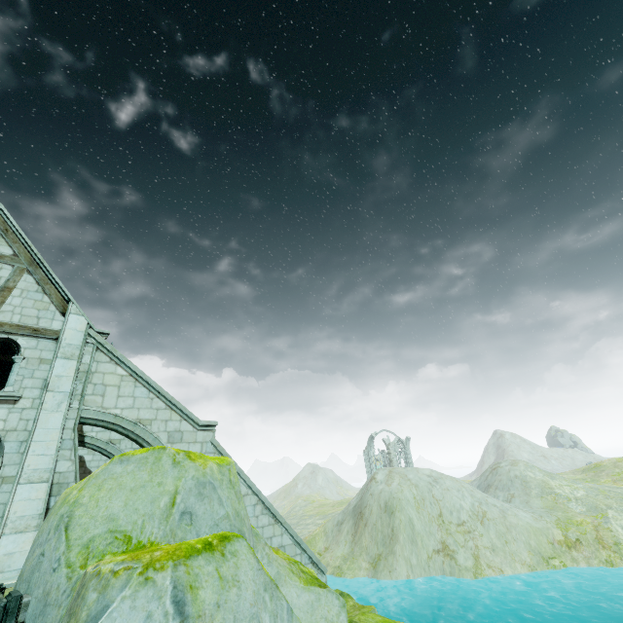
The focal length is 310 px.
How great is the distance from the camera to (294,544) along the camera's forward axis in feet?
40.2

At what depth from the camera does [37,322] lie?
10.1m

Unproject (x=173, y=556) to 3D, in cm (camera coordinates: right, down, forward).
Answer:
(-170, 302, 384)

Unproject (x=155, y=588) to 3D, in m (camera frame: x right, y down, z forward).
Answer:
(-1.75, 3.10, 3.49)

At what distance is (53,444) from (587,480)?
5701 cm

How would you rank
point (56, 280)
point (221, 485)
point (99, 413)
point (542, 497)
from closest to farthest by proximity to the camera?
point (221, 485), point (99, 413), point (56, 280), point (542, 497)

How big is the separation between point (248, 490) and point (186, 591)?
30.4ft

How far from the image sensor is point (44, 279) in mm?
10680

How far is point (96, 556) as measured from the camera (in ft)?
14.5

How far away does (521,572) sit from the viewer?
2612cm

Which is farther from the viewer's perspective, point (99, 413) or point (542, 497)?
point (542, 497)

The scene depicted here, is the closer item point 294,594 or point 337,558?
point 294,594

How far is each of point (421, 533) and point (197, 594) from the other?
34.0 metres

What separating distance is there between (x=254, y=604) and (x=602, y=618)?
33.5 m

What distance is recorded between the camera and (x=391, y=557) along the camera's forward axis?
95.9 ft

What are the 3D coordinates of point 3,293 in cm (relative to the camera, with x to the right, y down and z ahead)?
(-975, -57, 986)

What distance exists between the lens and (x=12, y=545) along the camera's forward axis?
24.1 ft

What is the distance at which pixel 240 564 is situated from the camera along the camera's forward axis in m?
4.29

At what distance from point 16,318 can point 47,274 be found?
1.78 metres

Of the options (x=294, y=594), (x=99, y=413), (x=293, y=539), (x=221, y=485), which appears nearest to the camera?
(x=221, y=485)

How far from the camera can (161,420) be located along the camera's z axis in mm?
11109

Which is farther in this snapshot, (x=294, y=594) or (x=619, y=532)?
(x=619, y=532)

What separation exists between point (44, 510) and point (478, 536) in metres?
35.0
